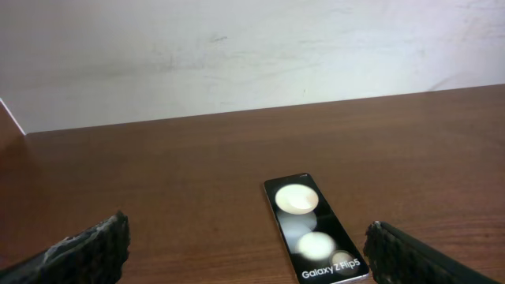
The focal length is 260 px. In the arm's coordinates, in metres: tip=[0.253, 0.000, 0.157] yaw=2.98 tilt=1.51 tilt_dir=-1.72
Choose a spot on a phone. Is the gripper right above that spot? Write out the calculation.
Phone: pixel (328, 263)
Where the gripper would land: below the picture
Offset right in the picture ≈ 0.059 m
Offset up in the picture ≈ 0.100 m
Picture right, in the arm's axes = (cos(yaw), sin(yaw)) = (cos(2.98), sin(2.98)) = (-0.987, 0.161)
Picture up, in the arm's axes = (-sin(yaw), cos(yaw)) = (-0.161, -0.987)
Move = offset right × picture right + offset up × picture up = 0.059 × (-0.987, 0.161) + 0.100 × (-0.161, -0.987) = (-0.074, -0.089) m
Goal = tip + move = (0.253, 0.000) + (-0.074, -0.089) = (0.179, -0.089) m
Distance to move = √((-0.074)² + (-0.089)²) = 0.116 m
Lined up (within 0.02 m)? 0.116 ≥ 0.02, so no
